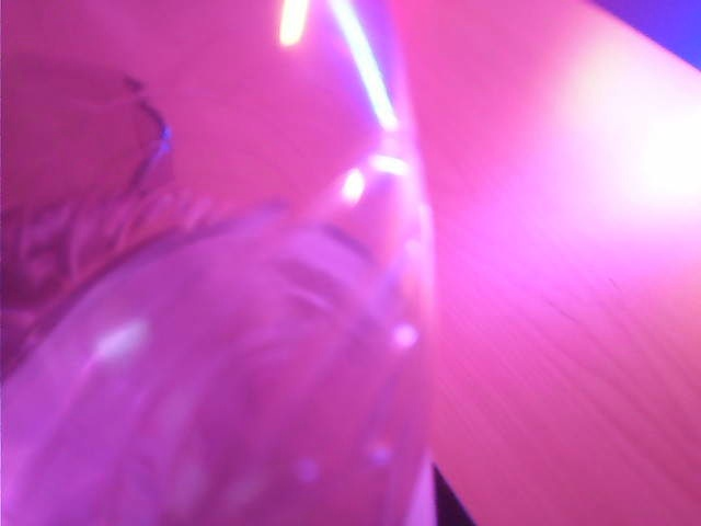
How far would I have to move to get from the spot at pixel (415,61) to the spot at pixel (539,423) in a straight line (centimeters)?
30.4 centimeters
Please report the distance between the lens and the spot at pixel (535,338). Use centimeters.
26.0 centimeters
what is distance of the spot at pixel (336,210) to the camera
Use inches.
11.4 inches
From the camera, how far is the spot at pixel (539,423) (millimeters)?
230 millimeters
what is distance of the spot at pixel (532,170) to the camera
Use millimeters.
350 millimeters
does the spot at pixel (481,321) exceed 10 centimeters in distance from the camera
yep
